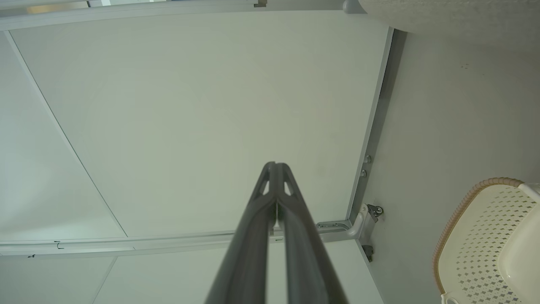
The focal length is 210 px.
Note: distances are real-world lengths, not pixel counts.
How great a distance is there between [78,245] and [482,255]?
154.3 centimetres

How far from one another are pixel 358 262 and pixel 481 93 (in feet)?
2.47

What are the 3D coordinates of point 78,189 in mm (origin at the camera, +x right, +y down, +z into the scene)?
(-841, 167, 880)

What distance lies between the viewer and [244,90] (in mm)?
725

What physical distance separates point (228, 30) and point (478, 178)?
77.8cm

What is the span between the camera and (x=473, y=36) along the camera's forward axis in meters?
0.19

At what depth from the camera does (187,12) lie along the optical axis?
0.60 meters

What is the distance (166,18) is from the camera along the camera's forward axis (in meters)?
0.60

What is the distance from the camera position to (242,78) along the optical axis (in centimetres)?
70.4

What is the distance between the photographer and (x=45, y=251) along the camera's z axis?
3.162 ft

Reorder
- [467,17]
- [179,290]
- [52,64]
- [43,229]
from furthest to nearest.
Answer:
1. [43,229]
2. [179,290]
3. [52,64]
4. [467,17]

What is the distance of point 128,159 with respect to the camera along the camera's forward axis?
838mm

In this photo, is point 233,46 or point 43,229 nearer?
point 233,46

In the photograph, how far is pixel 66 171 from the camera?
829 millimetres

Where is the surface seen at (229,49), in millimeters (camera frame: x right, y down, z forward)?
(-126, -329, 655)

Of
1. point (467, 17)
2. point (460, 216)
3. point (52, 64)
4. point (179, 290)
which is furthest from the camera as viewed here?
point (179, 290)

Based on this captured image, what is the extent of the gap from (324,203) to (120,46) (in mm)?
1032

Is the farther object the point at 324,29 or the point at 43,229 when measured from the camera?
the point at 43,229

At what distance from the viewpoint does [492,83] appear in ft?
1.38

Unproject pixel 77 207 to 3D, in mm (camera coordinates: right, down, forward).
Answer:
(-891, 260, 928)

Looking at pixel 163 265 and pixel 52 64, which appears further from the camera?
pixel 163 265

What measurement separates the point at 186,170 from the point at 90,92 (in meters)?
0.43

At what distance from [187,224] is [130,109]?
62.0 cm
